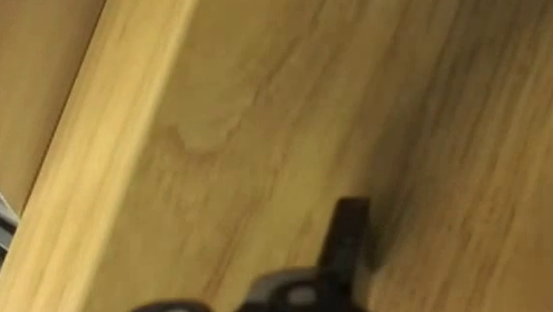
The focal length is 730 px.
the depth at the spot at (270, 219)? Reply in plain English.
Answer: The camera is 16.2 centimeters from the spot at (270, 219).
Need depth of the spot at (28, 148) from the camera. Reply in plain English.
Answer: Its depth is about 77.1 centimeters.
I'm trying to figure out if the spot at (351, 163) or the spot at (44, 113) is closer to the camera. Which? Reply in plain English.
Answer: The closer one is the spot at (351, 163).
